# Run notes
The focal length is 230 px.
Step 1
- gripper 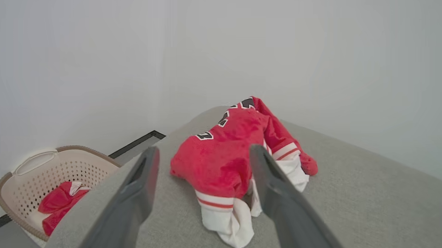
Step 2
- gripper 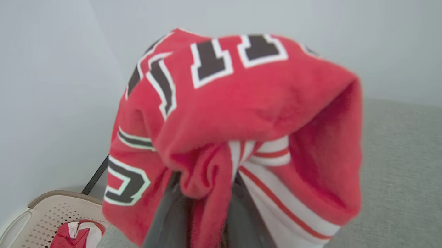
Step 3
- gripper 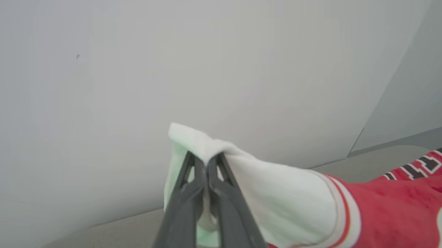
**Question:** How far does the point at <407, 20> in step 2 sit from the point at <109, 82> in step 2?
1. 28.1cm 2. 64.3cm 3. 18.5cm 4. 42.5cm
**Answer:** 2

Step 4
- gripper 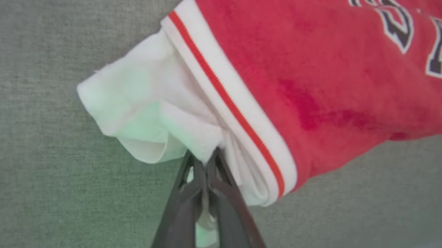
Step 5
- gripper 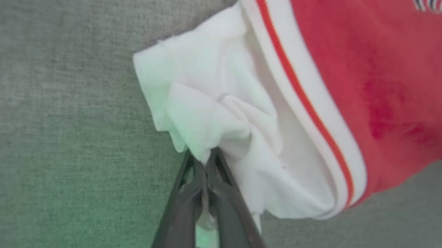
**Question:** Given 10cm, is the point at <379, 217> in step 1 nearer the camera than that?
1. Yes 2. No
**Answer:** 2

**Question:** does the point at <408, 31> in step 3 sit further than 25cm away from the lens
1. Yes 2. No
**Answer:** 1

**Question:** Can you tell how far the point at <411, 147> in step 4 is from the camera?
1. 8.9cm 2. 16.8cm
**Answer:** 2

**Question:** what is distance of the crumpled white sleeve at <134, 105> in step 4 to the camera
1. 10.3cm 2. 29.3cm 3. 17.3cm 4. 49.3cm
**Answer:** 1

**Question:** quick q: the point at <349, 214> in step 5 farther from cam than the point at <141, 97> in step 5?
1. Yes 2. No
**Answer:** 1

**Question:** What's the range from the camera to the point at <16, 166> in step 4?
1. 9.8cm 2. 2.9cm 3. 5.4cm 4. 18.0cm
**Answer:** 1

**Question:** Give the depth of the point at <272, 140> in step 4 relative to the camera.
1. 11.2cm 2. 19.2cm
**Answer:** 1

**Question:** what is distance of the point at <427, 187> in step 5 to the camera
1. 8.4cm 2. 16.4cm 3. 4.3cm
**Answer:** 2

